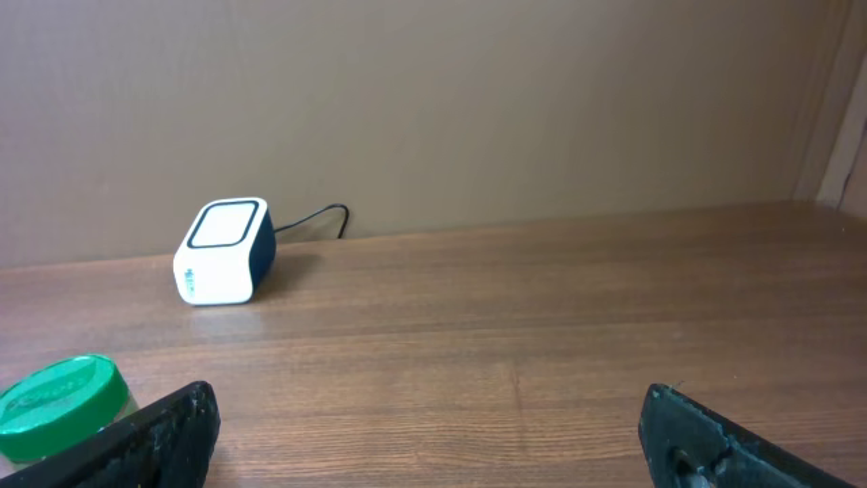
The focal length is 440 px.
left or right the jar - left
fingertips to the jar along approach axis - 120 mm
